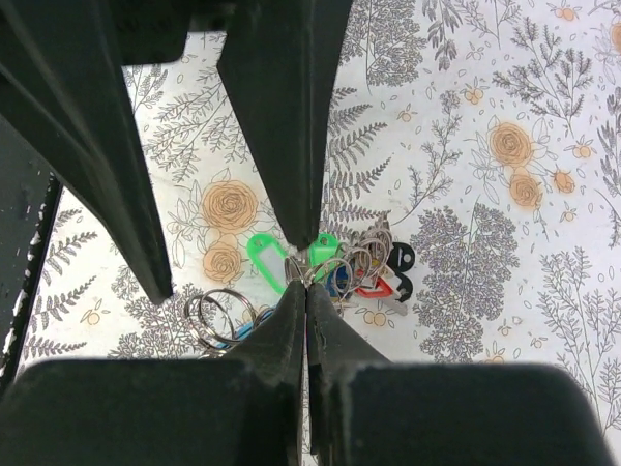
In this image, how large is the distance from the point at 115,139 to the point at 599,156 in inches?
15.65

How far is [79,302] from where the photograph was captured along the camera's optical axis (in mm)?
259

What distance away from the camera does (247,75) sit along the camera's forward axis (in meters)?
0.132

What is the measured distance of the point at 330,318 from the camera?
0.348 feet

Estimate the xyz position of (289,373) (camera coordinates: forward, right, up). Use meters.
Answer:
(0.069, -0.004, -0.024)

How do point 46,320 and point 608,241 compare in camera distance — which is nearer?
point 46,320

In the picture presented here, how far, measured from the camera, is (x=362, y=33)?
34.0 centimetres

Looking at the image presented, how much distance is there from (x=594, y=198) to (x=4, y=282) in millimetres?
448

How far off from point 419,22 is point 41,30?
34.6 cm

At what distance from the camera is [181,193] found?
28.6cm

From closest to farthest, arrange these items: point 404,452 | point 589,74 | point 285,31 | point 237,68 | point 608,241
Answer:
point 404,452 < point 285,31 < point 237,68 < point 608,241 < point 589,74

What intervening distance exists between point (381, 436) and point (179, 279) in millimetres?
261

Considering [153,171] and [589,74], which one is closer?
[153,171]

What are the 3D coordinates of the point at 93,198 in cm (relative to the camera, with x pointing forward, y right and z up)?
(11.1, -6.0, 1.0)

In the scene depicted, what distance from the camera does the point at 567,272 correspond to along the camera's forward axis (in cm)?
32.0

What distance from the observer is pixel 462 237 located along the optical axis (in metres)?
0.313

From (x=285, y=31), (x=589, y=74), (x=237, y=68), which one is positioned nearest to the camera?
(x=285, y=31)

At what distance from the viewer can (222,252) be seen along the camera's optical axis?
28.2 centimetres

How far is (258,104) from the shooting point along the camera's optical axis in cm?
13.2

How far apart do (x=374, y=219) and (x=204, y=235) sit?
124mm

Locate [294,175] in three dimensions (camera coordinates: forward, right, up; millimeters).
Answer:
(125, -5, 18)

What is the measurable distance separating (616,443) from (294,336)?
0.334 metres

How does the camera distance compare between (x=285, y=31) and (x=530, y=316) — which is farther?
(x=530, y=316)
